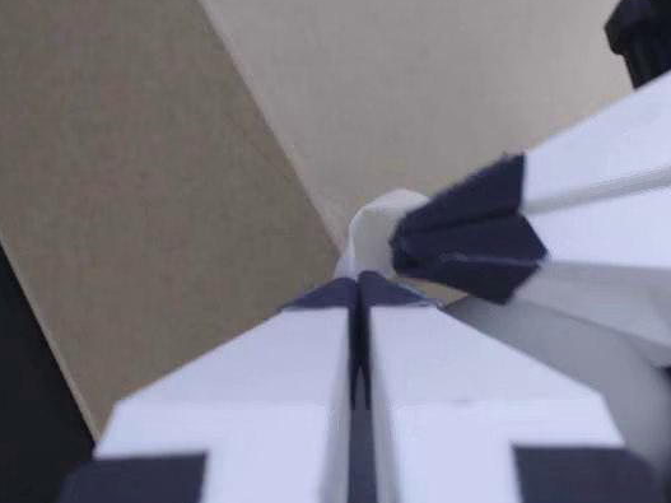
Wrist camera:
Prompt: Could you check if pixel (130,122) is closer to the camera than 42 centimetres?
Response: yes

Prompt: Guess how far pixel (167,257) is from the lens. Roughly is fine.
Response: approximately 21 centimetres

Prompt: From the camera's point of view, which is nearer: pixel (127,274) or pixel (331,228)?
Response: pixel (331,228)

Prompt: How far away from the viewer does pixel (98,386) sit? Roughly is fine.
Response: approximately 23 centimetres

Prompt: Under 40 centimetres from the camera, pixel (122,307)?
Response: yes

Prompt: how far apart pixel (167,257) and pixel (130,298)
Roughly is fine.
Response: approximately 2 centimetres

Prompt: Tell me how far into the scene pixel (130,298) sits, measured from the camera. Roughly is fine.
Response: approximately 22 centimetres

